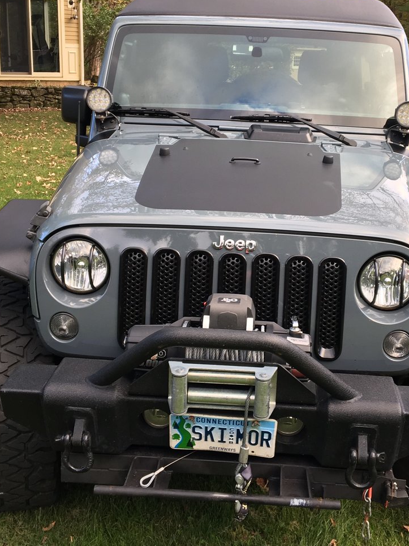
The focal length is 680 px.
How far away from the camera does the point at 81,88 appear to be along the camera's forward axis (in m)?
3.85

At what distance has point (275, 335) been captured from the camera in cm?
213

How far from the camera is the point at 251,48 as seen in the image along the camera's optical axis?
3.71 m

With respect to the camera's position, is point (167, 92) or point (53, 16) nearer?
point (167, 92)

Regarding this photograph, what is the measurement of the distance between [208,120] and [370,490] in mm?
2010

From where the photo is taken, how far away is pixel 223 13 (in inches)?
151

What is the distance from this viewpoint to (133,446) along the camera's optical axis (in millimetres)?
2593

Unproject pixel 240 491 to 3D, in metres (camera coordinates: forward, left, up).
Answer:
(2.39, -0.13, -0.76)

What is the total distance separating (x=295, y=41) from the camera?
12.2 ft

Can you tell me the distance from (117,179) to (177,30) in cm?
137

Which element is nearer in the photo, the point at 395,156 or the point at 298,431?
the point at 298,431

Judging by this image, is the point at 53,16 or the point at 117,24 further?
the point at 53,16

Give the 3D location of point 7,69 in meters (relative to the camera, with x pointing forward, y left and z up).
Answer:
(18.36, 5.30, 5.46)

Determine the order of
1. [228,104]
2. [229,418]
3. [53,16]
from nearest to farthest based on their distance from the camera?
[229,418], [228,104], [53,16]

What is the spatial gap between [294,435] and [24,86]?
18.0 meters

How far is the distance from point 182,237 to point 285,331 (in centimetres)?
51

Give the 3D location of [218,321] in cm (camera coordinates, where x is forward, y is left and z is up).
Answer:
(230, -5, -16)

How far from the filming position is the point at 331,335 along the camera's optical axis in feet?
8.21

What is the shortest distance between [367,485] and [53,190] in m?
7.29

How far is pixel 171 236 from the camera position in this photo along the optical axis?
2.49 m

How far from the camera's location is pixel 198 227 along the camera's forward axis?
8.14 ft

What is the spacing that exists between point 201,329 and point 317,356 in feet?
1.95

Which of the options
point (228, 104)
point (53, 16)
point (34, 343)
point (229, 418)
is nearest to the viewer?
point (229, 418)
